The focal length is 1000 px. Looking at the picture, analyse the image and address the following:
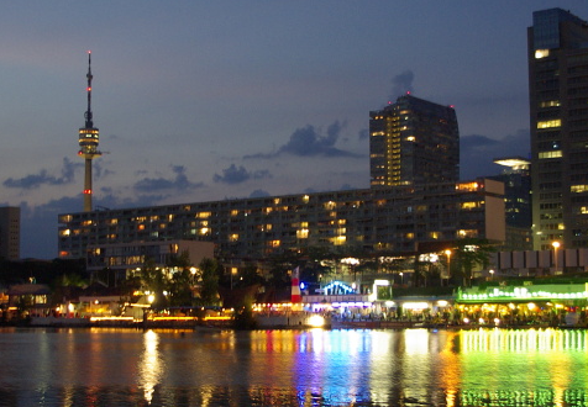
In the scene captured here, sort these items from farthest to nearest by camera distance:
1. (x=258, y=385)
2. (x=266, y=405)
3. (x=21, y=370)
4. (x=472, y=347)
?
(x=472, y=347), (x=21, y=370), (x=258, y=385), (x=266, y=405)

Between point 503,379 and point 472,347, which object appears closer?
point 503,379

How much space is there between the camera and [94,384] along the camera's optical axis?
3681cm

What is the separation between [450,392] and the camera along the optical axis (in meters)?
31.4

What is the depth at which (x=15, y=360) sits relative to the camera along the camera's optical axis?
5526cm

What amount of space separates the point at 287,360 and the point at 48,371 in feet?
43.9

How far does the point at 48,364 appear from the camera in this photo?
50780 mm

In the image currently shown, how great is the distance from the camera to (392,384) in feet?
116

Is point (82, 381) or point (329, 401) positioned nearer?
point (329, 401)

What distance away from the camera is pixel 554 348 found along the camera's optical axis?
2431 inches

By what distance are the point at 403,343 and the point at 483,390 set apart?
44420 millimetres

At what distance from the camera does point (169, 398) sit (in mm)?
30390

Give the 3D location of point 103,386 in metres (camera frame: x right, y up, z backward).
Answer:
(-6.86, -6.59, -35.57)

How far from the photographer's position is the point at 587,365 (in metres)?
44.0

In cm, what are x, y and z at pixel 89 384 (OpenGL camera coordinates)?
(-761, -674, -3684)

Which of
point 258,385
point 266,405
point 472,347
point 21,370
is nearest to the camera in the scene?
point 266,405

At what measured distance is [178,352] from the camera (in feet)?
212

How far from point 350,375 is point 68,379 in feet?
37.2

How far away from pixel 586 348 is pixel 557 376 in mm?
24631

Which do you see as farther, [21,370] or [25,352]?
[25,352]

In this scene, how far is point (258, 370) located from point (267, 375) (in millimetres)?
3478

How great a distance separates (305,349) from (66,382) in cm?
3093

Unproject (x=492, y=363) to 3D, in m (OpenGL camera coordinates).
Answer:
(9.37, -7.57, -47.09)
